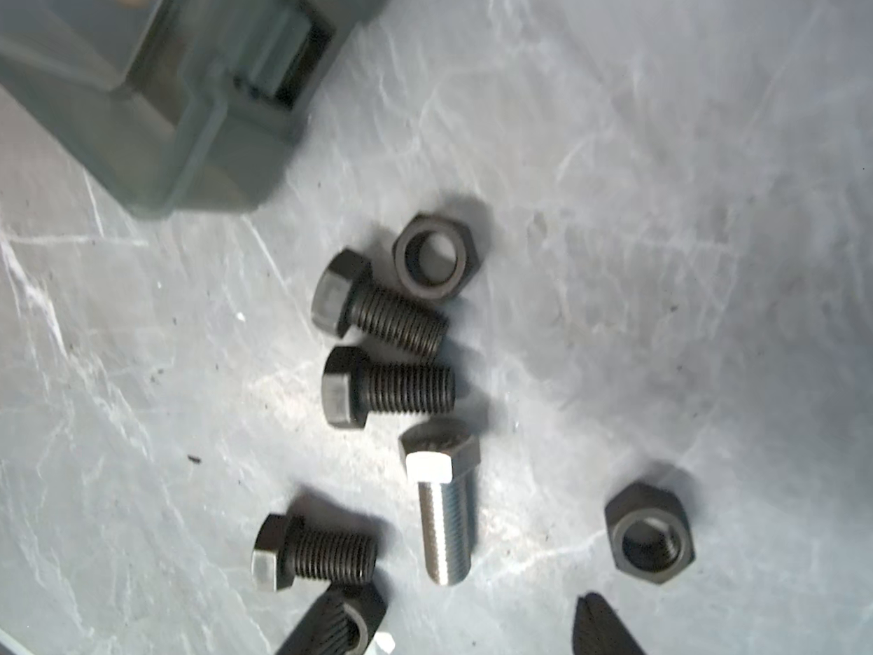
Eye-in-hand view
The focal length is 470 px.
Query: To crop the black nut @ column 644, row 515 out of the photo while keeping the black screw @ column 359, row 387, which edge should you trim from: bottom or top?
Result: bottom
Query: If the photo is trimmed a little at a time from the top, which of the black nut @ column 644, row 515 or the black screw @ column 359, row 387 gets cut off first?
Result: the black screw
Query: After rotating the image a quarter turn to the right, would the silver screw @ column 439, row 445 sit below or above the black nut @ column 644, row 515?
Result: above
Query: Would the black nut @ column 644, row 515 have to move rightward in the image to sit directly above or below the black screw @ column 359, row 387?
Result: no
